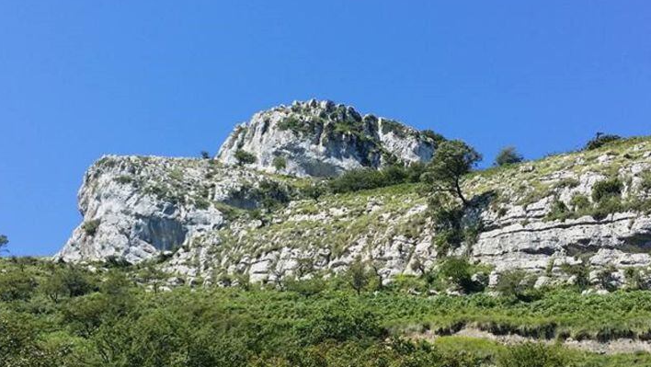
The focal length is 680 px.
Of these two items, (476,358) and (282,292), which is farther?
(282,292)

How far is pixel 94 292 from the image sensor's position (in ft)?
224

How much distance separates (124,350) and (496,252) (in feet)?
132

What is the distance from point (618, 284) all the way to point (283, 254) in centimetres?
3863

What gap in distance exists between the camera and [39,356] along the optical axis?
22.2m

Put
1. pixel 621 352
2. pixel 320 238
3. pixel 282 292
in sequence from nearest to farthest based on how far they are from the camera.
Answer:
pixel 621 352
pixel 282 292
pixel 320 238

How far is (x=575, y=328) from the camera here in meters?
39.4

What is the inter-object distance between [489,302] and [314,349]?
28603 mm

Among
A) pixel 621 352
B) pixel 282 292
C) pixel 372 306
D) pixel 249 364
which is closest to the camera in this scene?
pixel 249 364

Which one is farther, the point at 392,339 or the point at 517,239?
the point at 517,239

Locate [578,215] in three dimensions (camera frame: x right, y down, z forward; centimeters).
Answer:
(2154, 274, 5758)

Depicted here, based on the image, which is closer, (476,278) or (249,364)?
(249,364)

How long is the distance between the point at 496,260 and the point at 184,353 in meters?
37.9

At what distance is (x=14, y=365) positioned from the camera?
19.9m

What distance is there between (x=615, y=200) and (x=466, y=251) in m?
13.8

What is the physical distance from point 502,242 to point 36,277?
50.3m

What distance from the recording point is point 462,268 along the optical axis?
183 feet

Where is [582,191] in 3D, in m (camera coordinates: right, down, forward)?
(23.03, 0.75, 60.66)

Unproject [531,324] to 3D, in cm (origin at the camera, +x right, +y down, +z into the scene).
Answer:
(1254, 859, 4136)

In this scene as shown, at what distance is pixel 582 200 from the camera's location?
5910 cm

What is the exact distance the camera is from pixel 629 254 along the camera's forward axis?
52669mm

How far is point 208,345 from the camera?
95.5ft

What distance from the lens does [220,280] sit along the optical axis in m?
76.6
